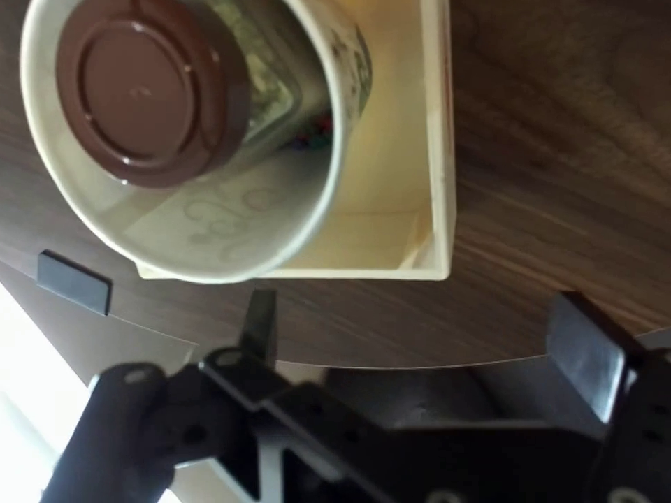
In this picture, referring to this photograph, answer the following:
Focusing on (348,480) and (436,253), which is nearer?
(348,480)

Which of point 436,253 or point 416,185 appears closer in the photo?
point 436,253

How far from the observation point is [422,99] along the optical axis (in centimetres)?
22.3

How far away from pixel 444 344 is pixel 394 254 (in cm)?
9.2

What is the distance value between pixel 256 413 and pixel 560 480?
0.052m

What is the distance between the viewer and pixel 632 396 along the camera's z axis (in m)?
0.097

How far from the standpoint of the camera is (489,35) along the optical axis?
20.8 cm

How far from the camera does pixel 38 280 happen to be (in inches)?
12.79

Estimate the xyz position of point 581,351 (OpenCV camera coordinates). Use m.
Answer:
(0.067, 0.027, 0.144)

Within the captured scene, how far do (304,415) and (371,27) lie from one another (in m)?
0.177

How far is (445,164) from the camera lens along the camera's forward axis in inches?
7.20

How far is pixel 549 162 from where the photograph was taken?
223mm

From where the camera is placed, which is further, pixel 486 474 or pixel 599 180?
pixel 599 180

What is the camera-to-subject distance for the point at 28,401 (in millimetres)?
710

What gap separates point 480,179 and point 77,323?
555 millimetres

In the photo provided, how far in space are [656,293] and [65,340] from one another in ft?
2.088

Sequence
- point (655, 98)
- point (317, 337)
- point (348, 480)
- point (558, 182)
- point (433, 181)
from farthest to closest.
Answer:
point (317, 337) > point (558, 182) > point (655, 98) > point (433, 181) > point (348, 480)

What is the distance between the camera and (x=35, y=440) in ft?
2.448

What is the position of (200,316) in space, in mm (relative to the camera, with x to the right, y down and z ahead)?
(-82, 40, 309)

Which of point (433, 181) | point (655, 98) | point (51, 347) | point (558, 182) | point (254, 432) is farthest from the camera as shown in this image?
point (51, 347)

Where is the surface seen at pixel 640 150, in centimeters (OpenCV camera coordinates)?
(12.3, -4.1, 21.3)

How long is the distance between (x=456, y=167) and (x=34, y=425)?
29.81 inches

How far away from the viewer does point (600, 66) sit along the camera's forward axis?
20.3 centimetres
